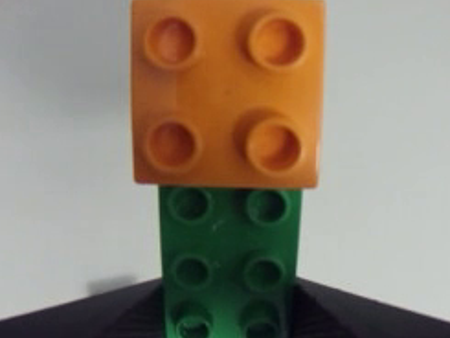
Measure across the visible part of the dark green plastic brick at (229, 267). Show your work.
Real size ≈ 3.1 cm
Edge pixels: (162, 264), (294, 270)
Size in the image = √((294 - 162)² + (270 - 264)²) = 132 px
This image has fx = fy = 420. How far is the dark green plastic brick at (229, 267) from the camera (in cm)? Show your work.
Depth = focal length · real size / size in the image = 420 · 3.1 / 132 = 9.9 cm
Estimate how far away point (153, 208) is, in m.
0.259
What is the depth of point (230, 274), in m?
0.097
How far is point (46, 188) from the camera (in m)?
0.248
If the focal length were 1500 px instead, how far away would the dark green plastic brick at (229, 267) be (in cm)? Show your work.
Depth = focal length · real size / size in the image = 1500 · 3.1 / 132 = 35.2 cm
